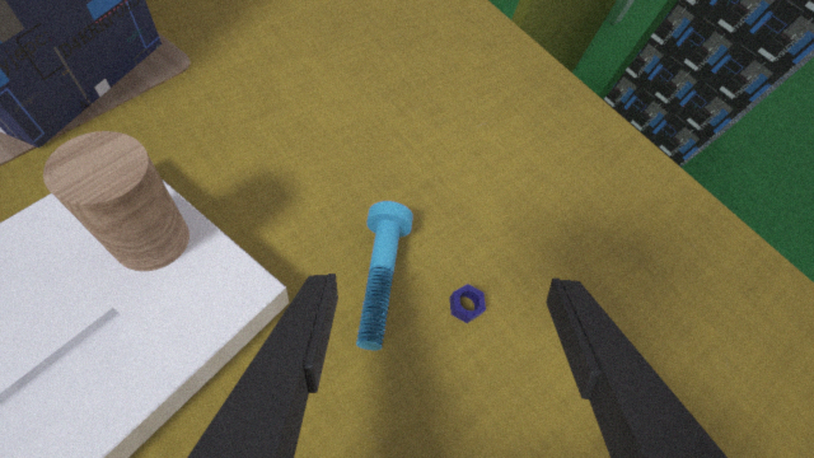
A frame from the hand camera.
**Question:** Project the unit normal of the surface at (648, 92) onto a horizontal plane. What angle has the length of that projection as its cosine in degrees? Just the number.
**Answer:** 0

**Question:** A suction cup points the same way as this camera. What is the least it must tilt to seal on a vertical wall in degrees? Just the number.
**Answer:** 59

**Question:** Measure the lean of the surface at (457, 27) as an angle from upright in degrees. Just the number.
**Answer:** 90

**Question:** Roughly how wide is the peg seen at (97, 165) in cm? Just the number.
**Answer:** 2.5

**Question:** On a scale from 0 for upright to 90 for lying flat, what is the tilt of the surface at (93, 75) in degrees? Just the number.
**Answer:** 0

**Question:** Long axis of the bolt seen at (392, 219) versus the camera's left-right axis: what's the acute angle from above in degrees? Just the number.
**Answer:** 83

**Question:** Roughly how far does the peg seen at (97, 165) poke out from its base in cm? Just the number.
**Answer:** 4.3

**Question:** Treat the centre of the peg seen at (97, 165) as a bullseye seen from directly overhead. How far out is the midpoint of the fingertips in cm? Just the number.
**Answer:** 10.0

